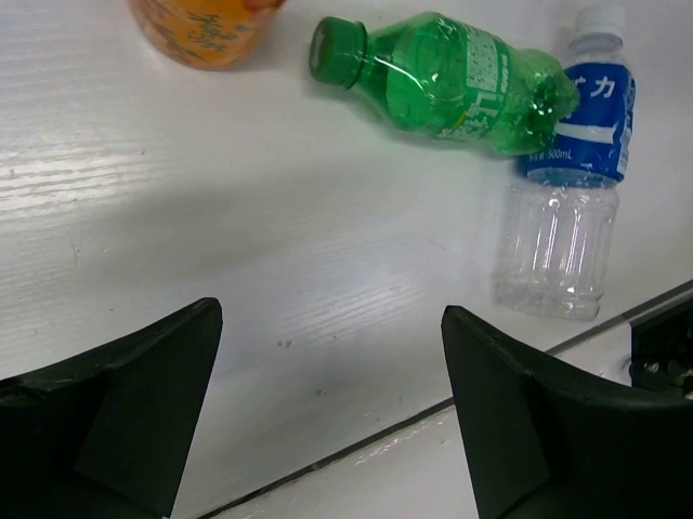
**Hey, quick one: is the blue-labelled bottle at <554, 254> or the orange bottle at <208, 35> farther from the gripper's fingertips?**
the blue-labelled bottle

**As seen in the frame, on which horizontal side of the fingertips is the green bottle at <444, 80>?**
right

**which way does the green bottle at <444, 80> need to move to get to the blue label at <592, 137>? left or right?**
right

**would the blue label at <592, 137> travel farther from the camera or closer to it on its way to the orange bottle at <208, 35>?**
closer

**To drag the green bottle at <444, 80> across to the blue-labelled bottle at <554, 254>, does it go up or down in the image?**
down

